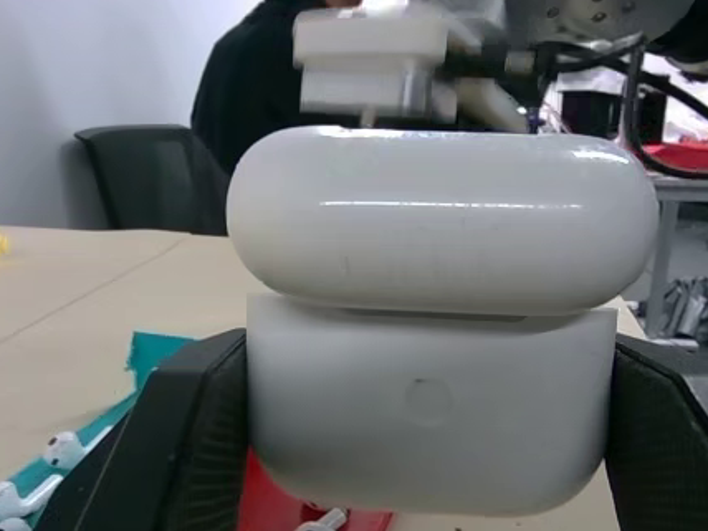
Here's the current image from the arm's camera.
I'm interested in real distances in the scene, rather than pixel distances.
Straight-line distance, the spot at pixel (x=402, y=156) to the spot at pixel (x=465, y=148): 8mm.
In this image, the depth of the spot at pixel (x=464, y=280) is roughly 78mm.
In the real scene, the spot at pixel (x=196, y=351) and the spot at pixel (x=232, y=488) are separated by 19mm, point to point.
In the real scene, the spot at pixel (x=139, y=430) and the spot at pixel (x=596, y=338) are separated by 56mm, point to point.
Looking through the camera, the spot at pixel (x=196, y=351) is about 87mm away.
